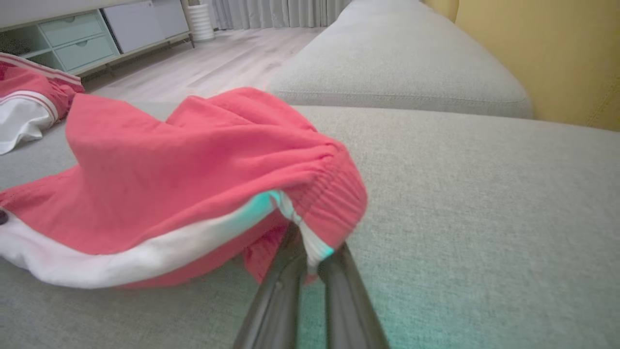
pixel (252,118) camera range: 6.2 inches
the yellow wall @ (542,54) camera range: 18.1 inches
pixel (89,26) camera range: 63.2 inches
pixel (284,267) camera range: 2.8 inches
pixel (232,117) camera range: 6.0 inches
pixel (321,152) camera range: 3.7 inches
